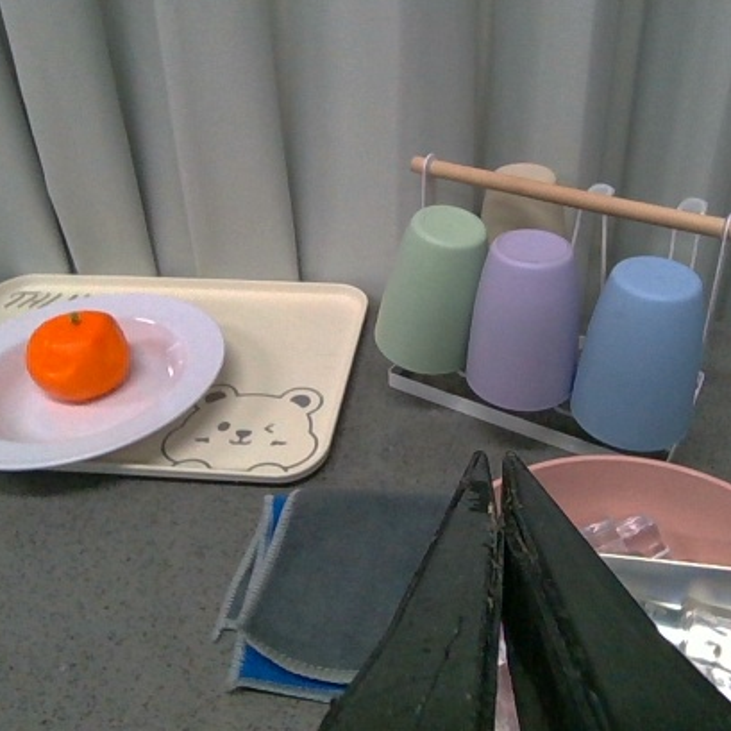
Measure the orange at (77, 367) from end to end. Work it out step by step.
Actual size ≈ 7.0 cm
Endpoints: (77, 311), (77, 401)
Size in the image = 401 - 311 = 90 px
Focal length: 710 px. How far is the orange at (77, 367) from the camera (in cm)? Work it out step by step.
Depth = focal length · actual size / size in the image = 710 · 7.0 / 90 = 55.2 cm
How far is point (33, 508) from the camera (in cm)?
47.9
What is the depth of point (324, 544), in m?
0.432
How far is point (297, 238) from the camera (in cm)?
71.1
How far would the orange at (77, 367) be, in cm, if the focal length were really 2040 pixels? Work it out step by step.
Depth = focal length · actual size / size in the image = 2040 · 7.0 / 90 = 158.7 cm
